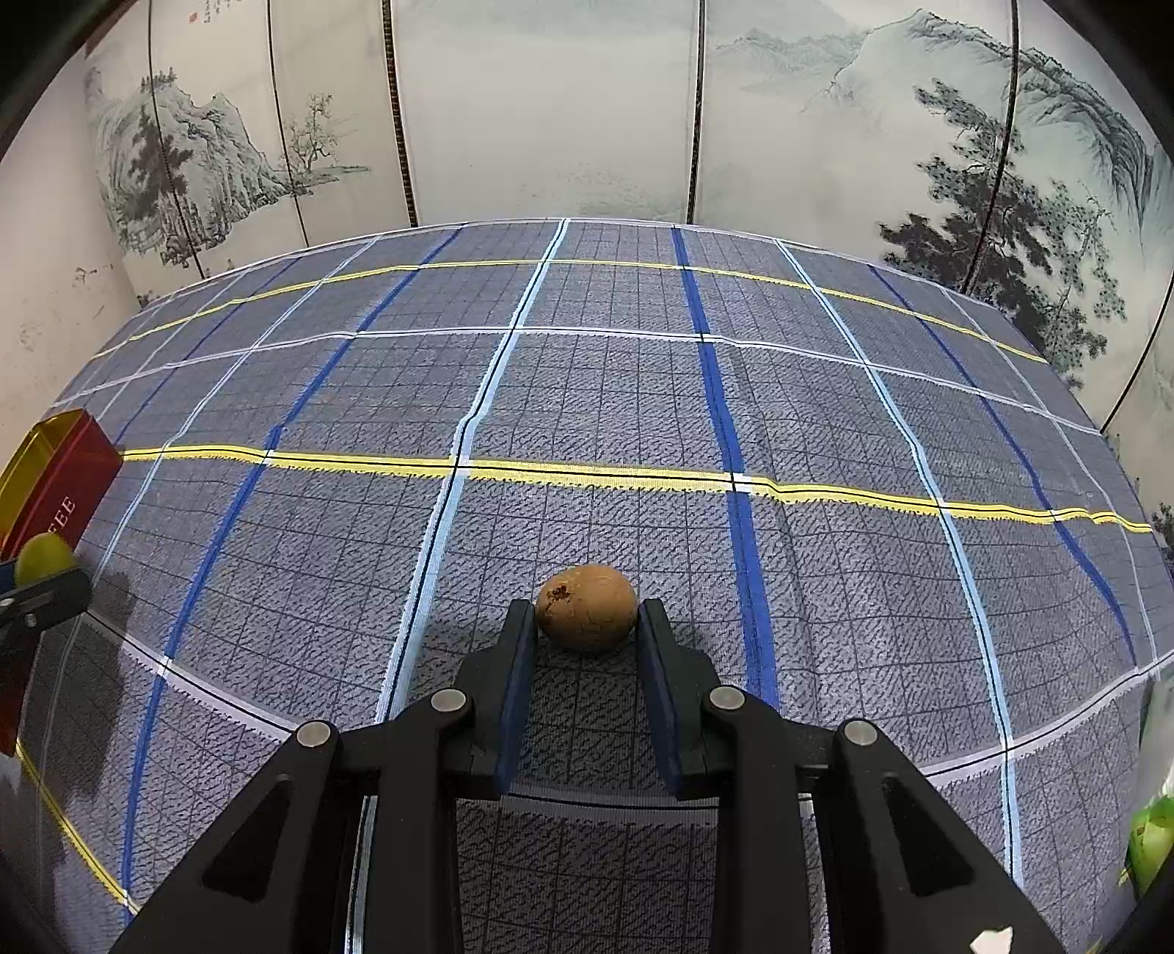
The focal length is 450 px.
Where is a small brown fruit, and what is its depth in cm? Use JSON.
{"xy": [585, 610], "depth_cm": 11.0}
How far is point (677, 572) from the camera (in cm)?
14.0
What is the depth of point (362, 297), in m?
0.287
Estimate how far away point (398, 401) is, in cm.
19.9
